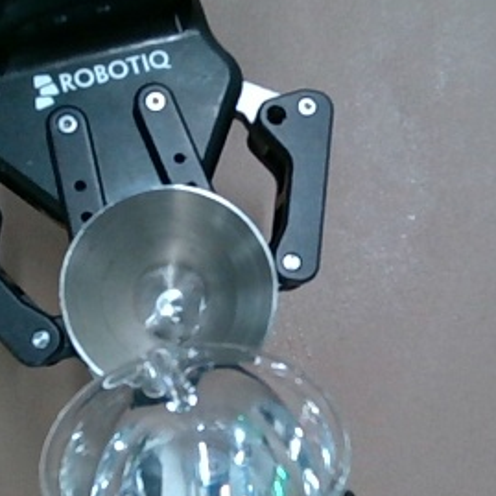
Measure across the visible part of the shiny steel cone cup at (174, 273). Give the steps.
Actual span ≈ 5.1 cm
Opposite edges: (60, 292), (271, 257)
Span in the image = √((271 − 60)² + (292 − 257)²) = 214 px
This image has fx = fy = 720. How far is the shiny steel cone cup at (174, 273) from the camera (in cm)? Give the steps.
Depth = focal length × actual span / span in the image = 720 × 5.1 / 214 = 17.2 cm
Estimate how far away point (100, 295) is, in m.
0.17
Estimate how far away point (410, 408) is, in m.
0.31
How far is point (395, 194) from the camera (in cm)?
31.8
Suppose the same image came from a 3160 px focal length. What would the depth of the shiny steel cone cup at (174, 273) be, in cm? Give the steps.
Depth = focal length × actual span / span in the image = 3160 × 5.1 / 214 = 75.3 cm
